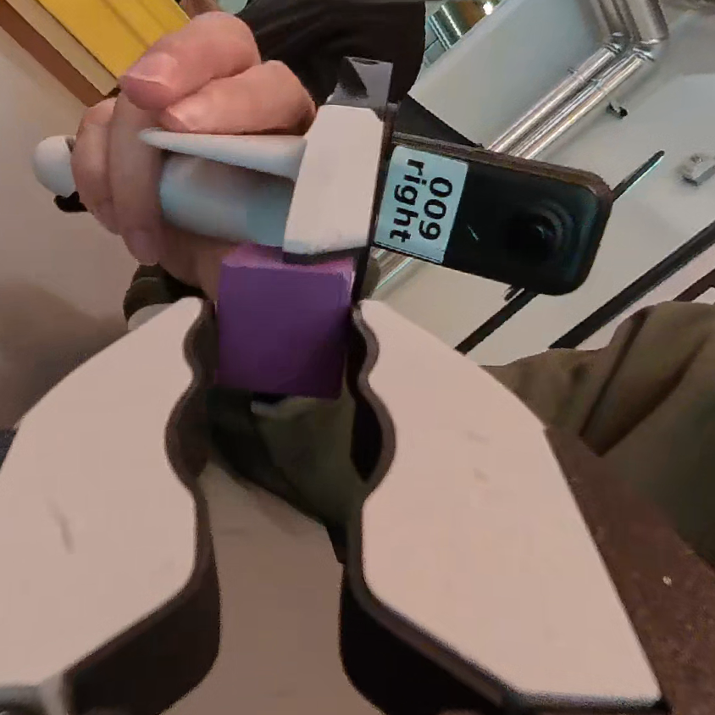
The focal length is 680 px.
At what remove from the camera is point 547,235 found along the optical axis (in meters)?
0.25

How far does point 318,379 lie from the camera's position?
0.434 ft

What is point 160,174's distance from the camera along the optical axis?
21.0cm

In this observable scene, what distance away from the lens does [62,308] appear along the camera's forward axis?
316 millimetres

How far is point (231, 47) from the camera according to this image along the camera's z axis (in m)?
0.18

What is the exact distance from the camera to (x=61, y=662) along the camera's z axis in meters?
0.06

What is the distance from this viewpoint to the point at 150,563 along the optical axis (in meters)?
0.07

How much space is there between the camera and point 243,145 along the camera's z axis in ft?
0.51

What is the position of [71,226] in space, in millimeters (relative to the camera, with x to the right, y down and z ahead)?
(-171, -78, 391)

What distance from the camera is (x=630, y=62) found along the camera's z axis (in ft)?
13.00

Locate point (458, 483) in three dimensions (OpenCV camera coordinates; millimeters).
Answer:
(12, 16, 86)
